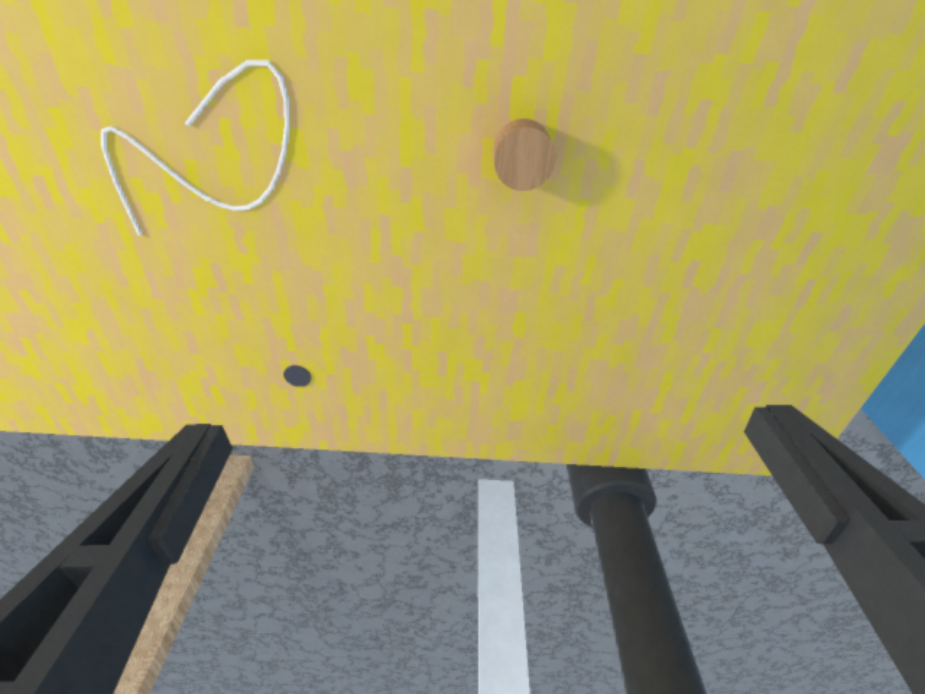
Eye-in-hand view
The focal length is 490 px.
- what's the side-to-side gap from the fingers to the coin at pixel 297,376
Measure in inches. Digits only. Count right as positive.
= -6.2
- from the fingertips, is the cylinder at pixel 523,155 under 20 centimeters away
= no
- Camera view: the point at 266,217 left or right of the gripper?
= left
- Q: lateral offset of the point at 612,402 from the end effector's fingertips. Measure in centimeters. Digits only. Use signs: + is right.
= 14.5
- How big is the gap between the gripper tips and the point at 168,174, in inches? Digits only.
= 14.4
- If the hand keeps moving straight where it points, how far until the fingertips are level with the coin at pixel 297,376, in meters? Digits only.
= 0.292
